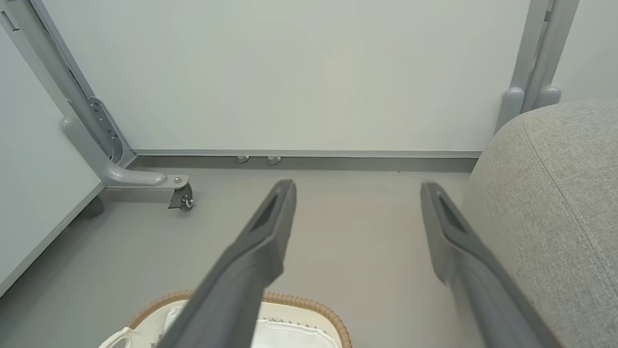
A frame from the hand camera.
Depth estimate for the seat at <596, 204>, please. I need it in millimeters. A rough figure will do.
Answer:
224
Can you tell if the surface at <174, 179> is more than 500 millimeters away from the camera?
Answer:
Yes
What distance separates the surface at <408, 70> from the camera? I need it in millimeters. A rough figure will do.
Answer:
593
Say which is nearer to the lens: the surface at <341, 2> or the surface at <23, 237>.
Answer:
surface at <341, 2>
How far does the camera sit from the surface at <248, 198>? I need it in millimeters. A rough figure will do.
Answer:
789
